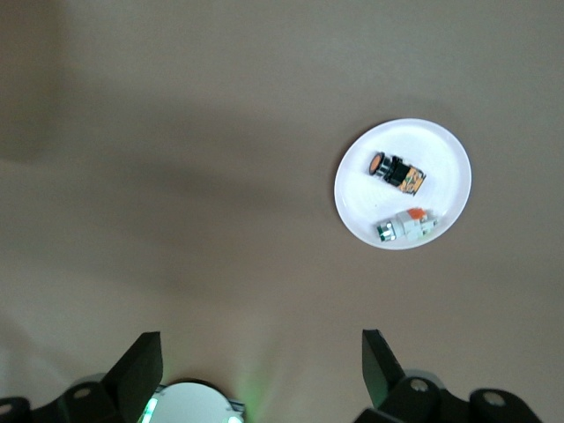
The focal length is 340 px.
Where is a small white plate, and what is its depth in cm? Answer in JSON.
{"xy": [367, 200], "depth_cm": 48.7}
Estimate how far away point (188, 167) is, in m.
0.489
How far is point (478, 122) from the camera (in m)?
0.450
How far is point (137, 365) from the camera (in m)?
0.125
